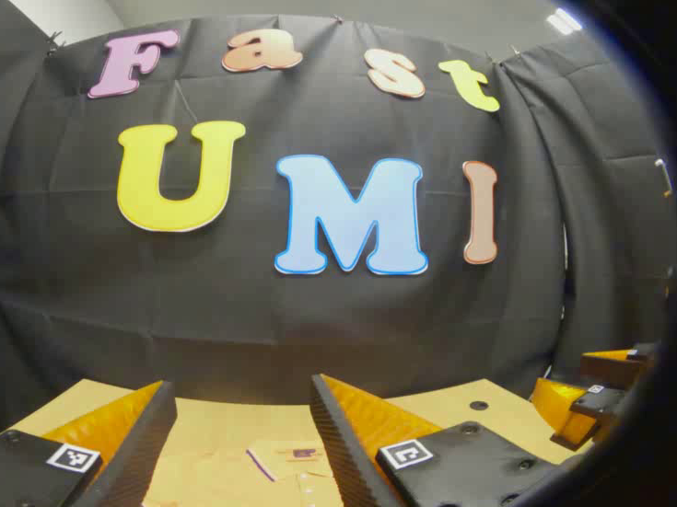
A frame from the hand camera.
Say the depth of the spot at (x=478, y=325).
=> I'd estimate 84.0 cm.
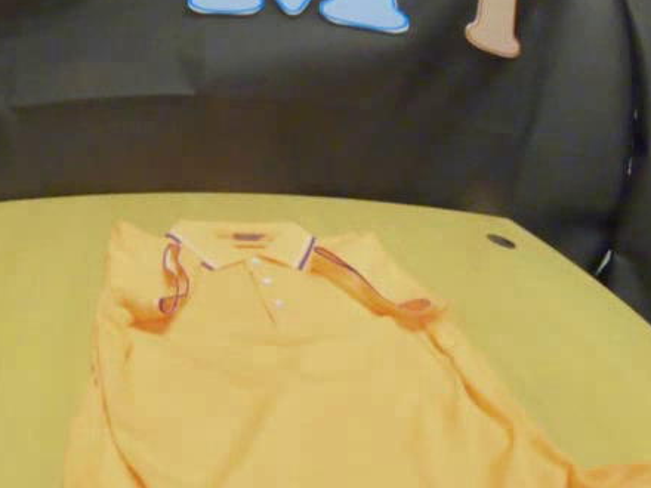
Say the depth of the spot at (x=342, y=111).
=> I'd estimate 82.8 cm.
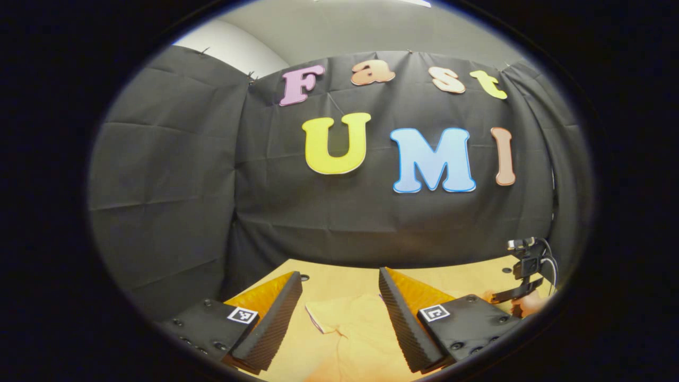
Say the depth of the spot at (x=225, y=94).
=> I'd estimate 92.9 cm.
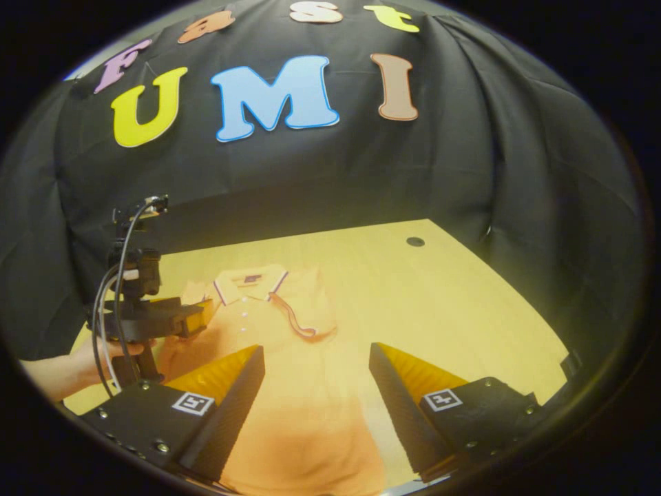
Say the depth of the shirt at (x=286, y=393).
=> I'd estimate 24.2 cm.
